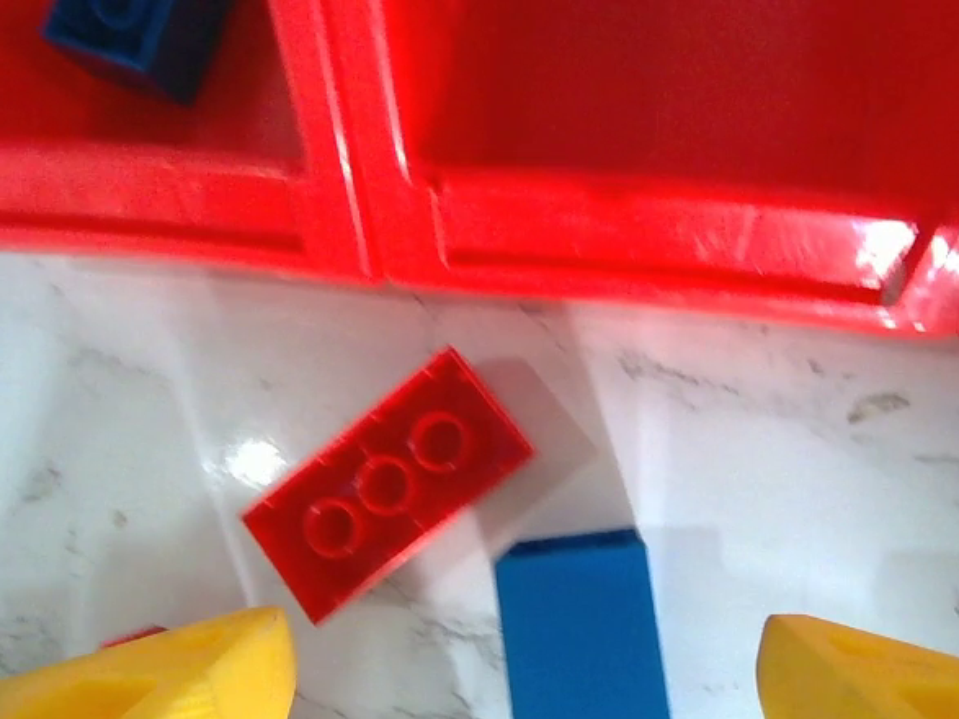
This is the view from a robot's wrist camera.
Q: Which direction, left or right, aligns the end effector with the blue lego seen at [579, 620]?
A: right
Q: fingertips to the blue lego seen at [579, 620], forward component along the approach axis only?
A: ~2.9 centimetres
